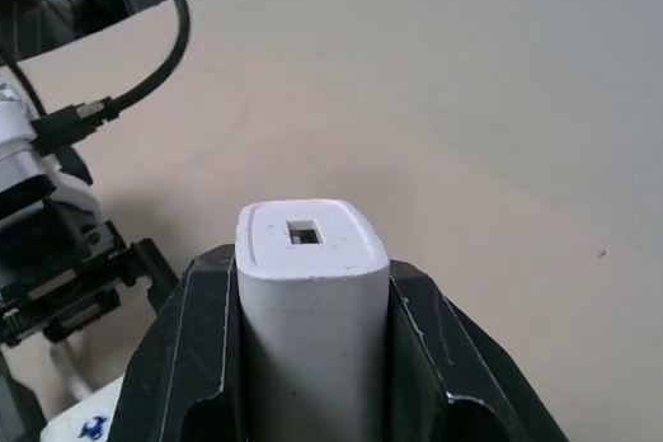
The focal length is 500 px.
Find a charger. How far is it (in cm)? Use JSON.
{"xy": [309, 318], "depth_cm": 6.8}
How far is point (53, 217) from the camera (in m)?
0.210
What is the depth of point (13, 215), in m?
0.205
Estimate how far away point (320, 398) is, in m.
0.070
